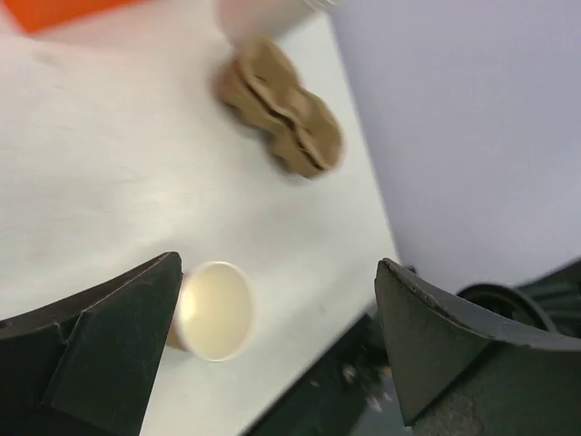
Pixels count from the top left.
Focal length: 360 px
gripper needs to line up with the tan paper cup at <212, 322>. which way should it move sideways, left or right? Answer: Left
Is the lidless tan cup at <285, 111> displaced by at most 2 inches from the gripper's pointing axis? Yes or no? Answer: No
